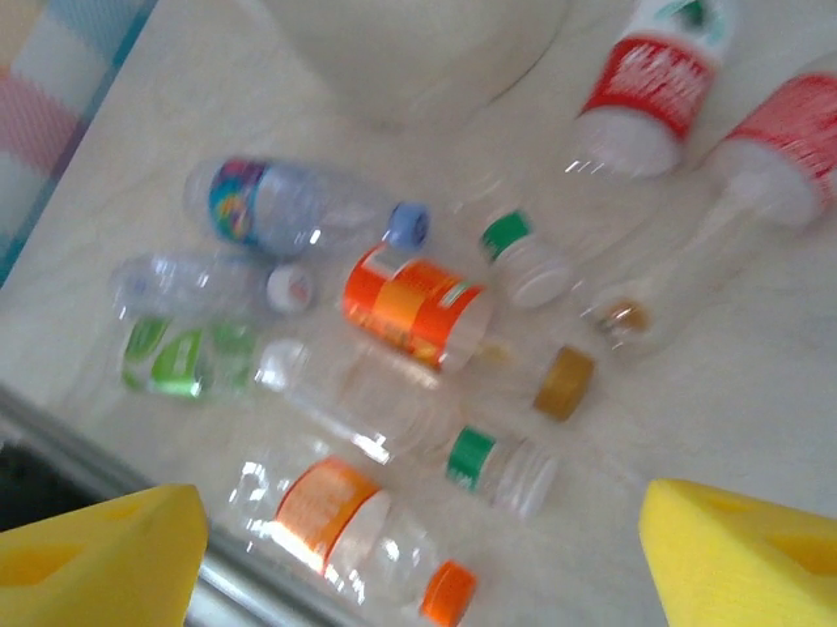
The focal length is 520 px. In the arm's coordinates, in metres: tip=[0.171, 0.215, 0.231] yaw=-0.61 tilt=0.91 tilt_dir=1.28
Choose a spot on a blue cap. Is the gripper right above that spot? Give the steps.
Blue cap: at (408, 229)
Spot straight below the gripper: (568, 518)
Error right in the image ≈ -0.076 m
Error up in the image ≈ 0.177 m
Image right, in the arm's axes = (cos(yaw), sin(yaw)) = (cos(-0.61), sin(-0.61)) = (0.820, -0.573)
Image up, in the arm's axes = (-sin(yaw), cos(yaw)) = (0.573, 0.820)
Move = error right · image right + error up · image up = -0.076 · (0.820, -0.573) + 0.177 · (0.573, 0.820) = (0.039, 0.189) m
New position = tip + move = (0.171, 0.215) + (0.039, 0.189) = (0.210, 0.404) m
Length of the move = √(0.039² + 0.189²) = 0.193 m
Lined up (within 0.02 m)? 0.193 ≥ 0.02, so no
